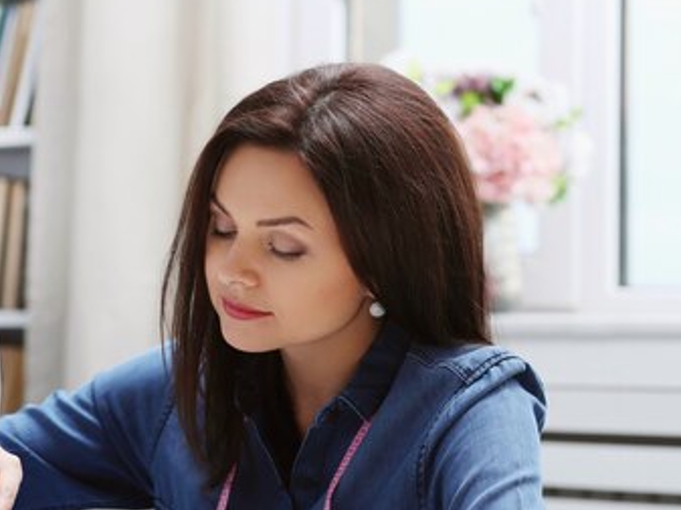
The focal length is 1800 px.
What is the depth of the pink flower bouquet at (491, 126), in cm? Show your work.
Edge pixels: (410, 74), (563, 197)
Actual size ≈ 33.4 cm
Size in pixels = √((563 − 410)² + (197 − 74)²) = 196 px
Depth = focal length × actual size ÷ size in pixels = 1800 × 33.4 ÷ 196 = 306.7 cm
